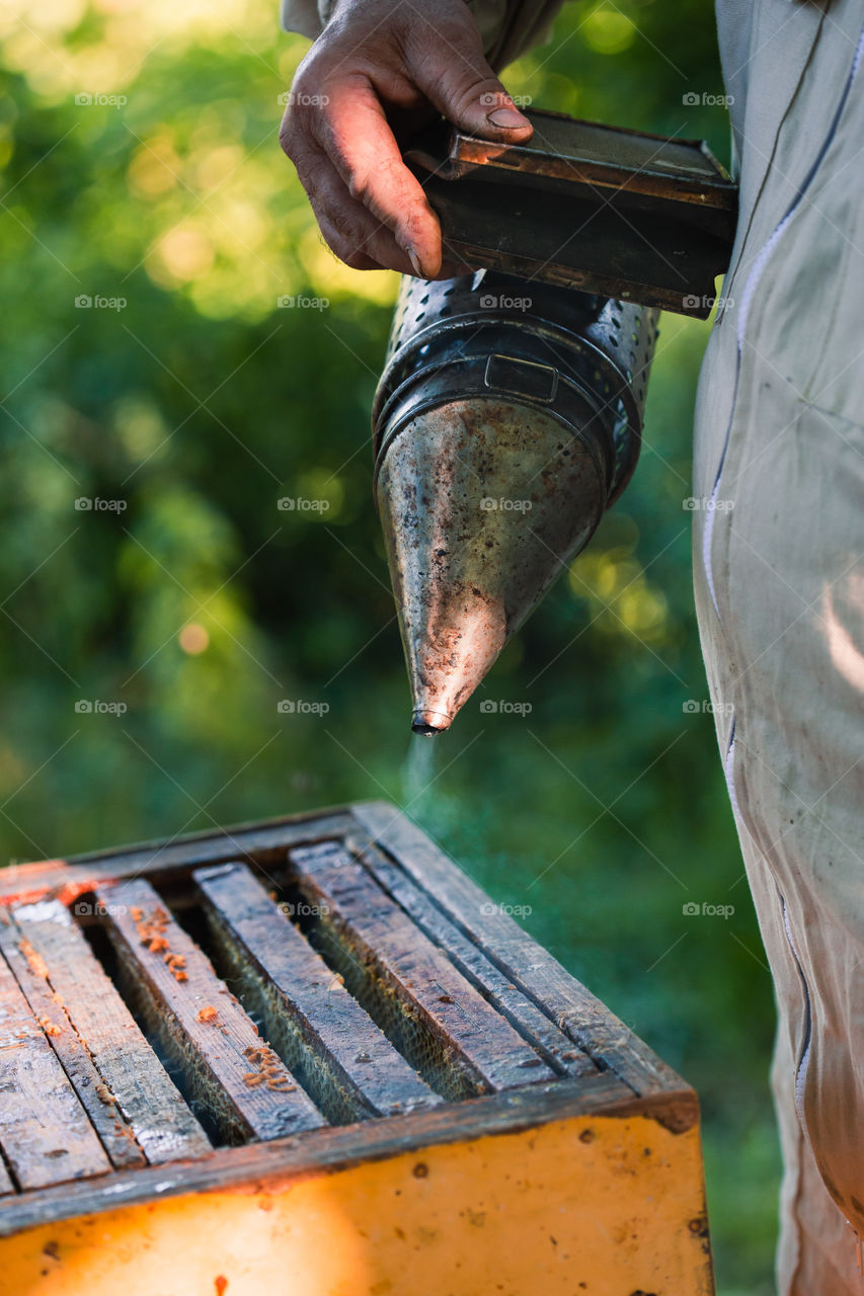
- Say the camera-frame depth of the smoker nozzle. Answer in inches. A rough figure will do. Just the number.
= 27
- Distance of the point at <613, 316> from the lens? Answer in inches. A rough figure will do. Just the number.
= 28
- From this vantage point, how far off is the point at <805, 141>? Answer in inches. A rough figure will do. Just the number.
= 25
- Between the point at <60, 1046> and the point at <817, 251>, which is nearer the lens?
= point at <817, 251>
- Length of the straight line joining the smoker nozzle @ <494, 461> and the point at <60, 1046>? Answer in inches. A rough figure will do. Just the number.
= 12
